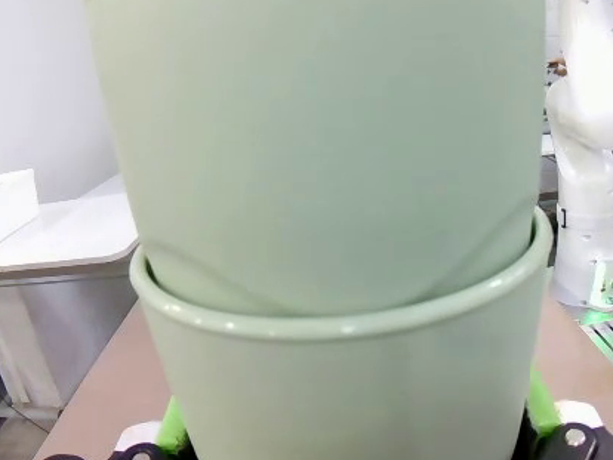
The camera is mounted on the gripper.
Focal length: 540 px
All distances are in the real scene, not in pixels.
**The spot at <345, 5> is how far from the spot at <311, 369>? Answer in a sentence.**
Taking depth into account, the spot at <311, 369> and the spot at <345, 5> are 4.8 centimeters apart.

**What is the true 3D distance from the spot at <502, 321> to the spot at <462, 82>? Answer in a sentence.**
The distance from the spot at <502, 321> to the spot at <462, 82> is 3.7 centimeters.

**What's nearer the camera in this picture, the spot at <502, 321> or the spot at <345, 5>? Answer in a sentence.**
Out of the spot at <502, 321> and the spot at <345, 5>, closest to the camera is the spot at <345, 5>.

